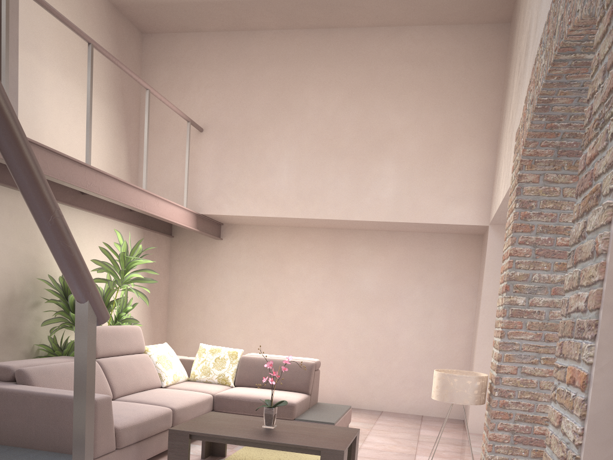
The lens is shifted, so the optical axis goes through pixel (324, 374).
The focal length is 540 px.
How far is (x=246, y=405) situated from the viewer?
493cm

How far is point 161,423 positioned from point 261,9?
4.48 m

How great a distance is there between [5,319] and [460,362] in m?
4.83

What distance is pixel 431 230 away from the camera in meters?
6.40

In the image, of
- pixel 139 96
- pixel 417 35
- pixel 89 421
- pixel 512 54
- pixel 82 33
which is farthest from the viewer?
pixel 139 96

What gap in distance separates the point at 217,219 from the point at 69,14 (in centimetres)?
244

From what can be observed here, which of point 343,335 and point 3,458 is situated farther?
point 343,335

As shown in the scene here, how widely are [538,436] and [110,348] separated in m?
3.40

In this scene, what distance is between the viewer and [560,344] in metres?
1.86

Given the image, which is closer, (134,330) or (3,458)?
(3,458)

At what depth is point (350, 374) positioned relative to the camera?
6.94 m

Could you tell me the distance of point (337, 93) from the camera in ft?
19.6

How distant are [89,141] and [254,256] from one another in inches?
113

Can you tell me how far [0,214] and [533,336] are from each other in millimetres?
4270

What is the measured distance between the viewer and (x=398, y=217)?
596cm

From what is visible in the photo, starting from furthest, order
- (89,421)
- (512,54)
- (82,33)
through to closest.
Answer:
(512,54) > (82,33) > (89,421)

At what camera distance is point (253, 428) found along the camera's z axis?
3836 mm

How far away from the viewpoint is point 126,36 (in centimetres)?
603

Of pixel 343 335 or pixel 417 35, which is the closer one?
pixel 417 35

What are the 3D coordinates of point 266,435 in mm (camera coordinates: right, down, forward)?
(-393, 406, 3668)

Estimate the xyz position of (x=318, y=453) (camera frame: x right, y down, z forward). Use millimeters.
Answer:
(-43, 504, 3477)

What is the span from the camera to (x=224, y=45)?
6160mm

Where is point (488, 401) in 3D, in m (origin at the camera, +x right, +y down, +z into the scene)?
(1.20, 0.19, 4.00)
